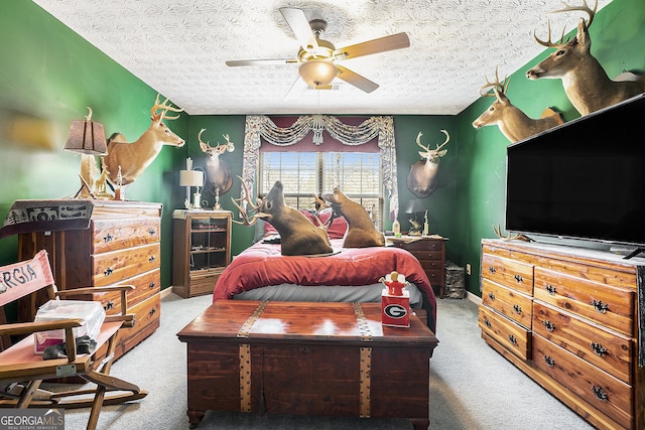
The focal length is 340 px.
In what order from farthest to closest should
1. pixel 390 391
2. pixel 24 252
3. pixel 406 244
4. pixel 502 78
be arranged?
pixel 406 244, pixel 502 78, pixel 24 252, pixel 390 391

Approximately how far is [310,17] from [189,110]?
3.15 metres

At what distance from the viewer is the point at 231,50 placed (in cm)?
310

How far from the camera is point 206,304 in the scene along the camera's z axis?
13.3 feet

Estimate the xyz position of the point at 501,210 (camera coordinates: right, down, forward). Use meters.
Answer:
(2.00, -0.05, 3.75)

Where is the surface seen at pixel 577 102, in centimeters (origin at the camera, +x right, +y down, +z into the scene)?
(172, -76, 226)

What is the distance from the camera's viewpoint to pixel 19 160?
7.60 feet

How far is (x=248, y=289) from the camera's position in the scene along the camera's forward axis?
242cm

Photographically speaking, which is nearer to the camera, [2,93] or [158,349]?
[2,93]

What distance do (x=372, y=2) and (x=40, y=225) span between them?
104 inches

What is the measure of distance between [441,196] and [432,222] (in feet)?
1.36

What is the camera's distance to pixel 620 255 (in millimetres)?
1835

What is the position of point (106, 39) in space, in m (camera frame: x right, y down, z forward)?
(-1.89, -1.53, 2.93)

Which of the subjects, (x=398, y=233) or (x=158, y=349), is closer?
(x=158, y=349)

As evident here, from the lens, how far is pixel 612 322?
166 centimetres

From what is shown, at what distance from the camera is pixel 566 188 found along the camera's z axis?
2.12m

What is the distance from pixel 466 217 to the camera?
188 inches

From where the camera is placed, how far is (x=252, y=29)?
2.73 m

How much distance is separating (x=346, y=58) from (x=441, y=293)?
3.28 m

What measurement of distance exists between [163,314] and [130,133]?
2.03 metres

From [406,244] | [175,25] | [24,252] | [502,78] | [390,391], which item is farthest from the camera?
[406,244]

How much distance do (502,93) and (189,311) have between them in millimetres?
3818
